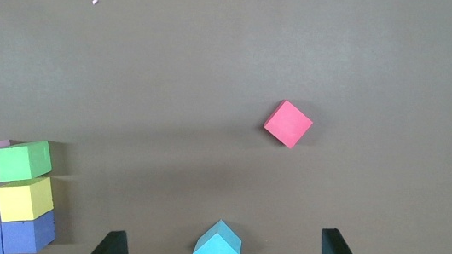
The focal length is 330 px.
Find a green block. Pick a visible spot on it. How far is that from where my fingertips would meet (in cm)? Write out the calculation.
Where the fingertips would meet: pixel (225, 234), depth ≈ 16.4 cm
Green block: pixel (22, 161), depth ≈ 56.3 cm
Ahead = object depth - fingertip depth = 56.3 - 16.4 = 39.9 cm
Right of the fingertips ≈ -37.7 cm
Down from the fingertips ≈ 2.2 cm
Distance = √(ahead² + right² + down²) = √(39.9² + (-37.7)² + 2.2²) = 54.9 cm
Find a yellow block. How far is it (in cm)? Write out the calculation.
Pixel: (25, 199)
Opposite edges: (23, 181), (28, 220)
Apparent size = √((28 - 23)² + (220 - 181)²) = 39 px
Physical size ≈ 7.0 cm
Distance = focal length × physical size / apparent size = 330 × 7.0 / 39 = 59.2 cm
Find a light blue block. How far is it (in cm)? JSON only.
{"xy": [217, 248], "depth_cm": 57.3}
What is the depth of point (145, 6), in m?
0.608
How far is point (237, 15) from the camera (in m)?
0.604
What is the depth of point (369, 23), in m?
0.598
